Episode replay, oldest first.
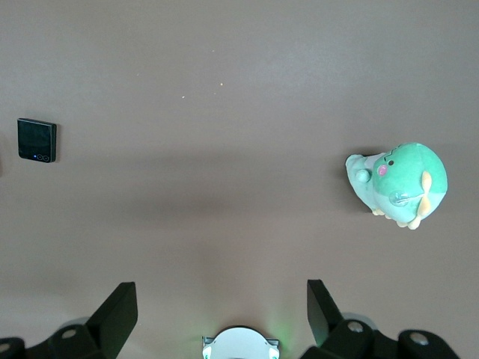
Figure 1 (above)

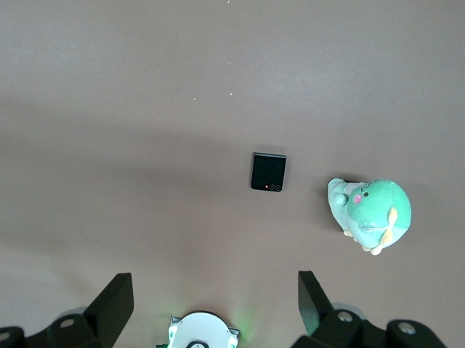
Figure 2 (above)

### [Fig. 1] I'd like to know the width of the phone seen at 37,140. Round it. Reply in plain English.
8 centimetres, roughly.

